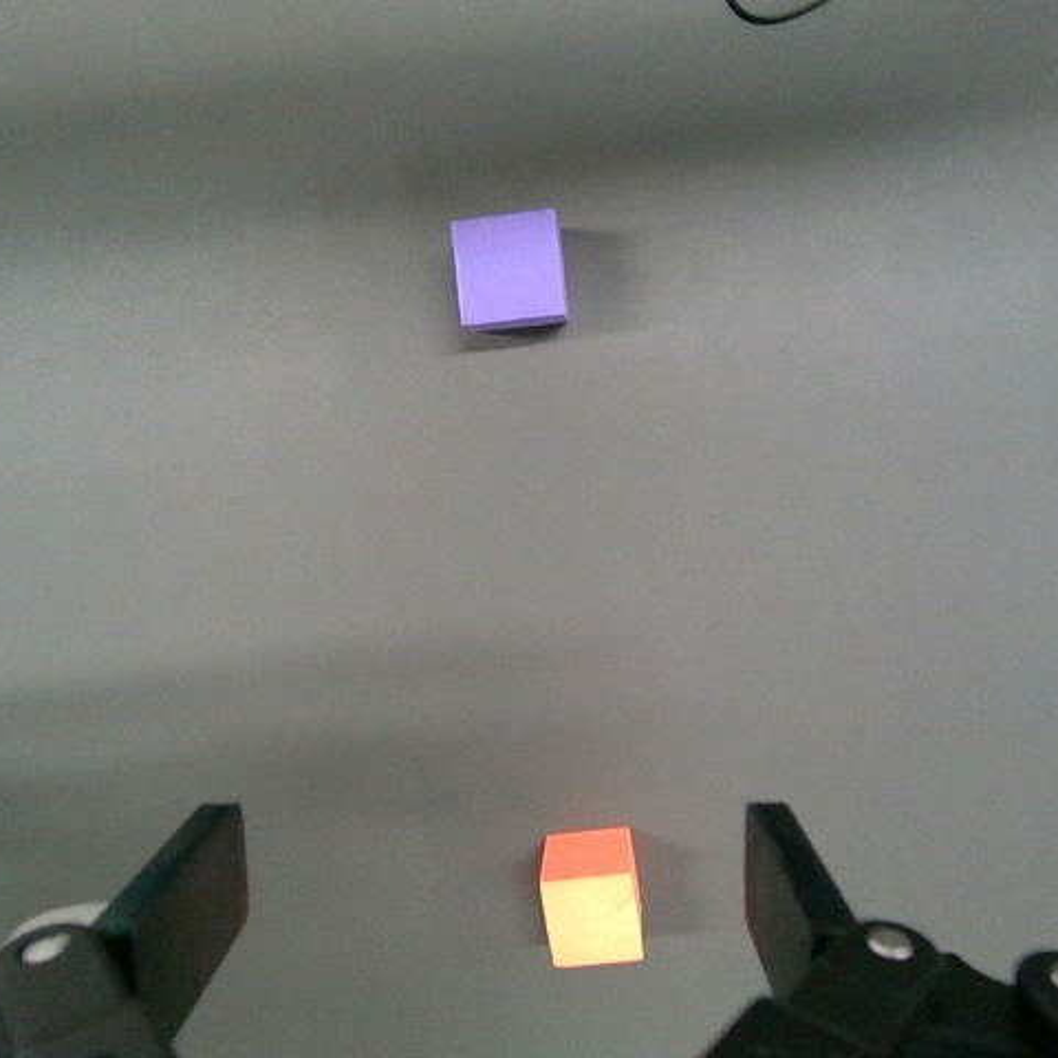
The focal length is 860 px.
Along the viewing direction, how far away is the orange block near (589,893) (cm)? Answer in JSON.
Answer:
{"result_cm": 55.1}
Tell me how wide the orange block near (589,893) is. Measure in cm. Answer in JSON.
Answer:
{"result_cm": 6.2}
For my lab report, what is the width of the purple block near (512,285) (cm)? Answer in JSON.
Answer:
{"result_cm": 6.2}
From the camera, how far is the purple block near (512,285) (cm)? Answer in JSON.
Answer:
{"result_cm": 50.2}
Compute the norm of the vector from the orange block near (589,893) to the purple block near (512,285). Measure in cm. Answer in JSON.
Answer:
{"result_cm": 38.6}
